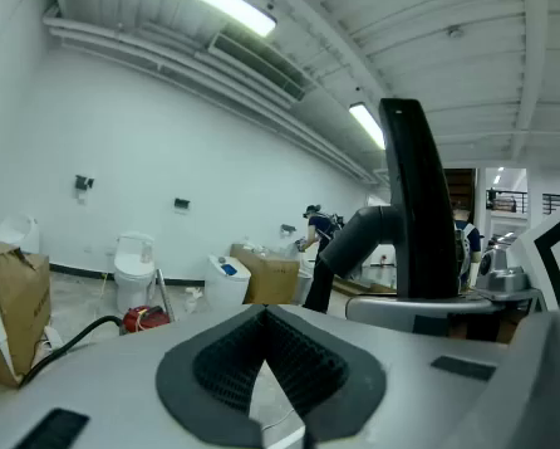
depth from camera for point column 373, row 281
360.7 centimeters
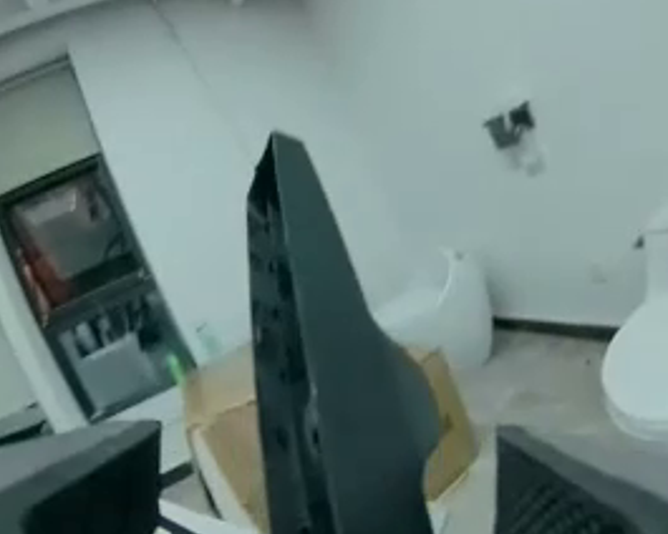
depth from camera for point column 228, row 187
207.1 centimeters
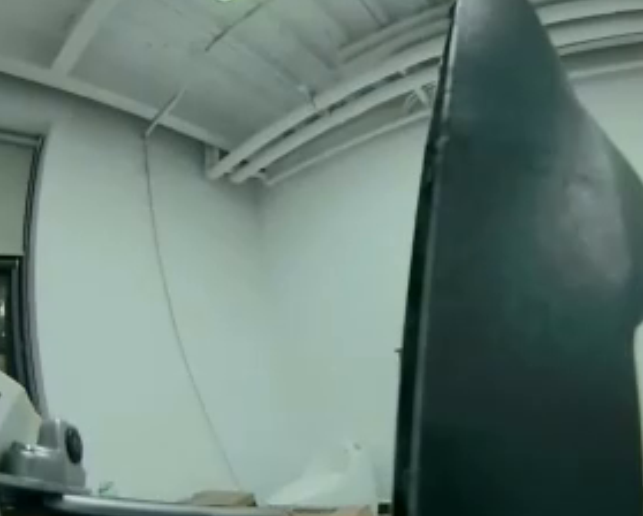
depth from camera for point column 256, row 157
262.7 centimeters
